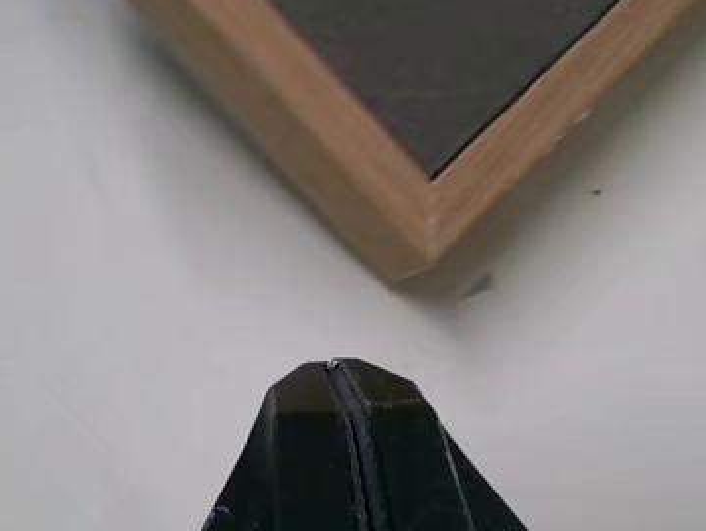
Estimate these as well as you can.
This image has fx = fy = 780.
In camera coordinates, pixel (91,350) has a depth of 6.0 in.
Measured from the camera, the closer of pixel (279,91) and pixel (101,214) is pixel (279,91).
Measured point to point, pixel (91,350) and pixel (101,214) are 1.3 in apart.
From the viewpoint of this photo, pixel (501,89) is 5.6 in away.
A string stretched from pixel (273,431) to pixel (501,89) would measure 3.5 in.
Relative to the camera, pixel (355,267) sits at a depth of 6.2 in.
